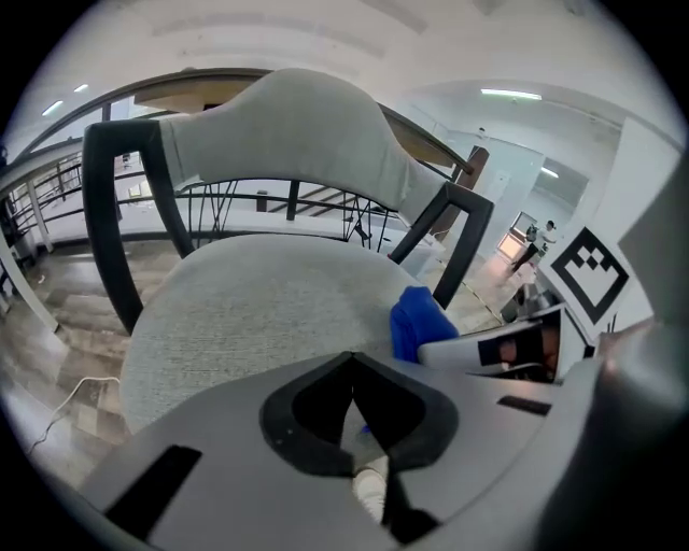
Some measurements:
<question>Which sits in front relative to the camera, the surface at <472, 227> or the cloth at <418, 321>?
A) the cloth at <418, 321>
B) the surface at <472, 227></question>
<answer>A) the cloth at <418, 321></answer>
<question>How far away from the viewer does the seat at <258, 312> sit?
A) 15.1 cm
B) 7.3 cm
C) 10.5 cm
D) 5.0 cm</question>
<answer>A) 15.1 cm</answer>
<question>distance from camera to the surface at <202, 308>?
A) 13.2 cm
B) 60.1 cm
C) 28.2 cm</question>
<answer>A) 13.2 cm</answer>
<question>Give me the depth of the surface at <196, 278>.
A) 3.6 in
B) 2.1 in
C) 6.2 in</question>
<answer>C) 6.2 in</answer>
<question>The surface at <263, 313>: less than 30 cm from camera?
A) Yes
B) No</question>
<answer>A) Yes</answer>
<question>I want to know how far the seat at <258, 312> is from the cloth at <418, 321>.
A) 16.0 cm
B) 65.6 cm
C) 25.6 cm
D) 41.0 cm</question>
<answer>A) 16.0 cm</answer>
